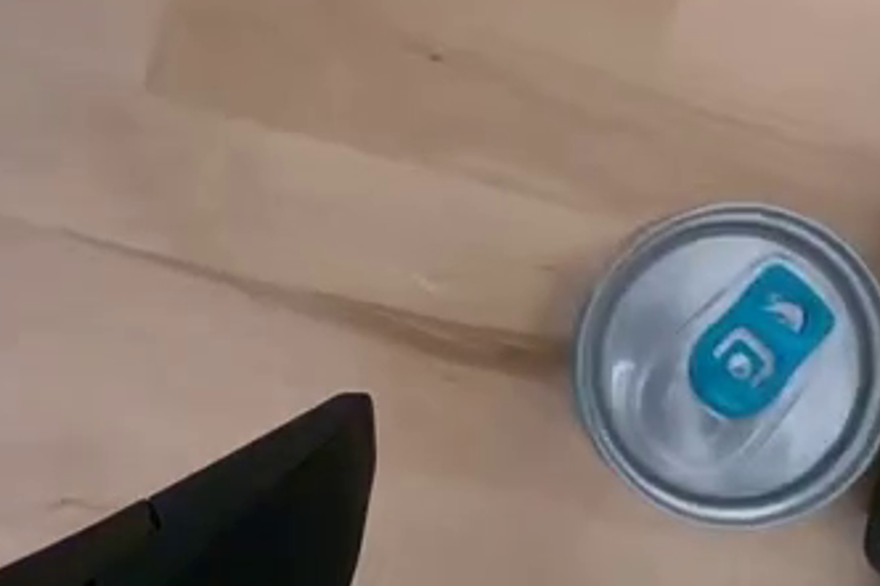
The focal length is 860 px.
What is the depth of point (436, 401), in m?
0.27
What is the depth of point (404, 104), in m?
0.27
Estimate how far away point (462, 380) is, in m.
0.27
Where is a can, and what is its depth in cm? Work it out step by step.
Location: (738, 335)
Edge pixels: (736, 205), (736, 526)
Apparent size = 526 - 205 = 321 px
Physical size ~ 9.2 cm
Distance = focal length * physical size / apparent size = 860 * 9.2 / 321 = 24.6 cm
